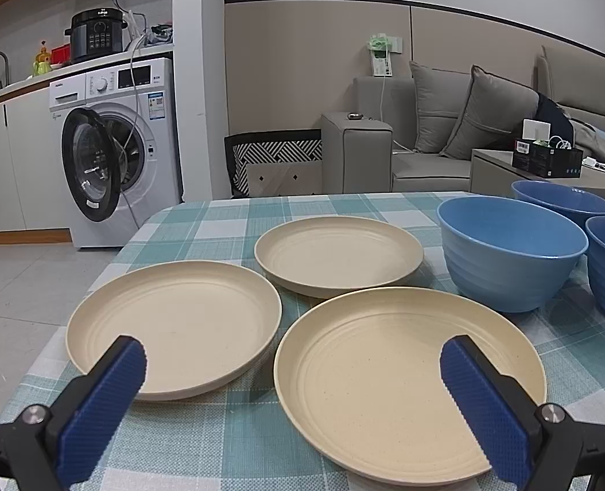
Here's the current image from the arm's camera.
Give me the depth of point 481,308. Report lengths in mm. That's 282 mm.
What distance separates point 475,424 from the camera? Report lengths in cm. That's 8.3 cm.
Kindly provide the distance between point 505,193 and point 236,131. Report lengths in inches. Around 59.1 in.
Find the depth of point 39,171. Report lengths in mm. Approximately 1438 mm.
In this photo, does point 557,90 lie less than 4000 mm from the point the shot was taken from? yes
